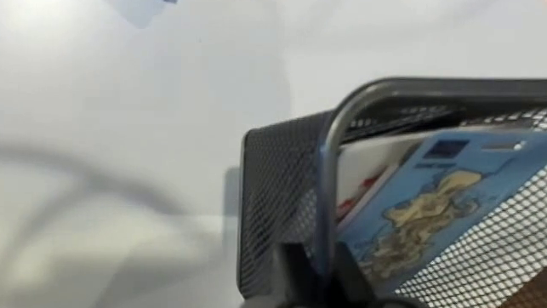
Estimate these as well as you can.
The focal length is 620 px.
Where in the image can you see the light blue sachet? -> (x=466, y=162)
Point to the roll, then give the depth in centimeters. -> The camera can't see the roll from here.
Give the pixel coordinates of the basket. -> (x=501, y=88)
